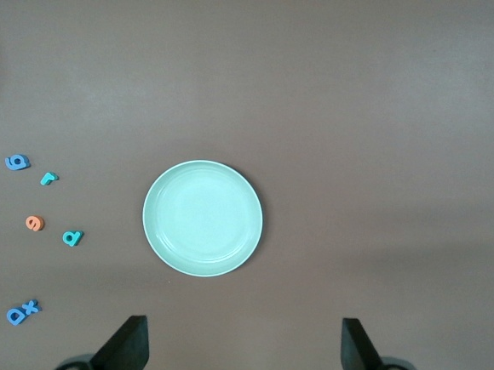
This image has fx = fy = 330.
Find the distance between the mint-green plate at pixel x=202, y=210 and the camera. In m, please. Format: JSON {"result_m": 0.563}
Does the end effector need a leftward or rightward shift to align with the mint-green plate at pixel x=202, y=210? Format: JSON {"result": "left"}
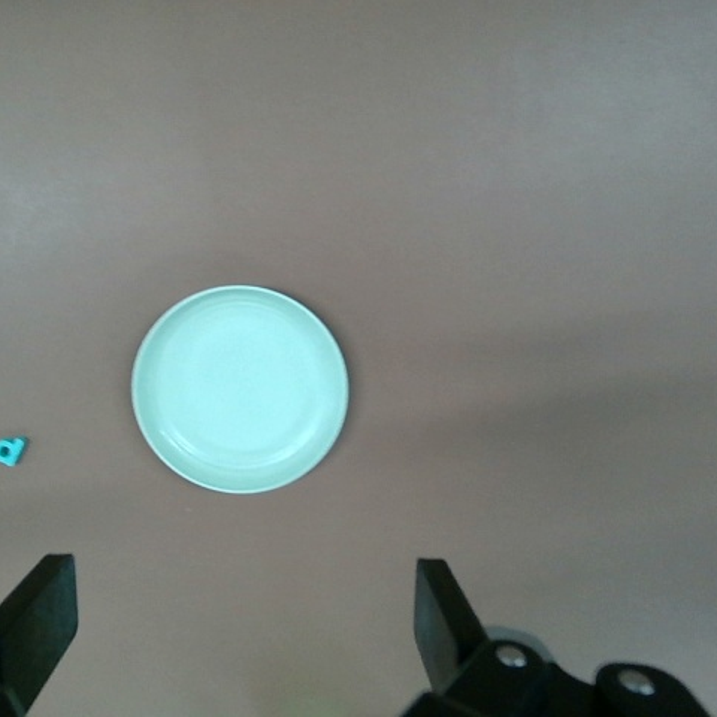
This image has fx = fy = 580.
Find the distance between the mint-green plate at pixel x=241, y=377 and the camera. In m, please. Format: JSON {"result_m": 0.555}
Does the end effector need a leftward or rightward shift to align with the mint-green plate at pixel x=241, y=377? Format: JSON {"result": "left"}
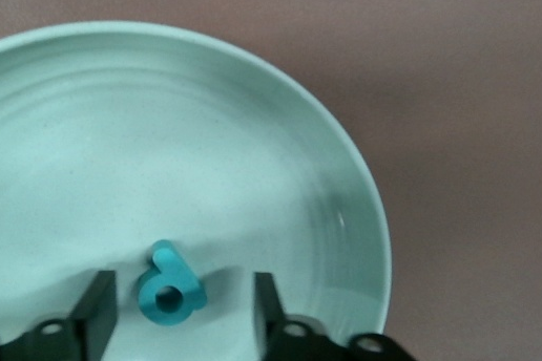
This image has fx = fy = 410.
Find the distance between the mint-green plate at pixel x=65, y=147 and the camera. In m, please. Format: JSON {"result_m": 0.148}
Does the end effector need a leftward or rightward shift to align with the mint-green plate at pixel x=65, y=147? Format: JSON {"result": "left"}
